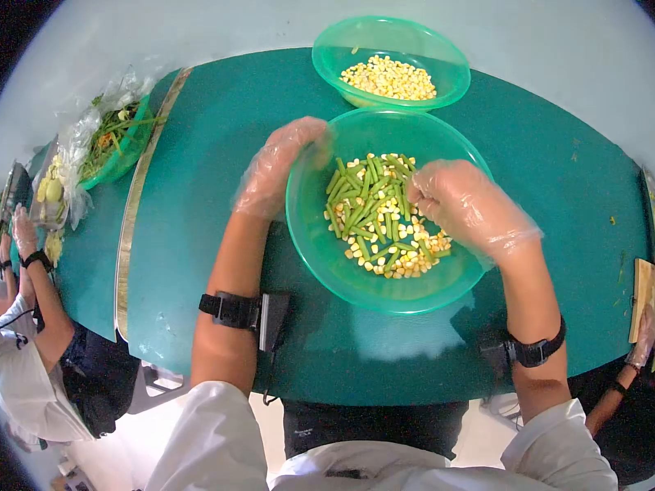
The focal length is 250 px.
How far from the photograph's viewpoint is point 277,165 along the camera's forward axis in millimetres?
246

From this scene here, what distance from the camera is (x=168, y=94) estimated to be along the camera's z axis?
0.394 metres

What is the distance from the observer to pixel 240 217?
0.264 m

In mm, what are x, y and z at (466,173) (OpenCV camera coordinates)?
(128, -70, 202)

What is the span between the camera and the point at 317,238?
0.309 m

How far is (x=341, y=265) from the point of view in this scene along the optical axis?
0.997ft

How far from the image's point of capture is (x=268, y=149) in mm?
246

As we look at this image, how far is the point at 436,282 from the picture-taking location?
29.5cm

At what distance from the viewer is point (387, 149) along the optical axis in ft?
1.072

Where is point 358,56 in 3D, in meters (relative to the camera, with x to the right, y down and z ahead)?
(0.047, -0.343, 0.358)

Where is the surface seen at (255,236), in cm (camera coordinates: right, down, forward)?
(-7.9, -1.1, 27.0)

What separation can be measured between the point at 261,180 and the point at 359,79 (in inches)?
10.06

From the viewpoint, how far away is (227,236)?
10.46 inches
